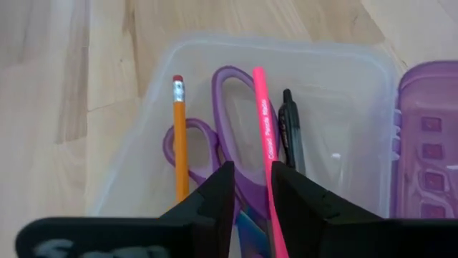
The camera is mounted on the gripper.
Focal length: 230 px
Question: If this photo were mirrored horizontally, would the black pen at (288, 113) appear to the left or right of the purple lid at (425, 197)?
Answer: right

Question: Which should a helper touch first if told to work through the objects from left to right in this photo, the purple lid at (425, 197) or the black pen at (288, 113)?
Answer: the black pen

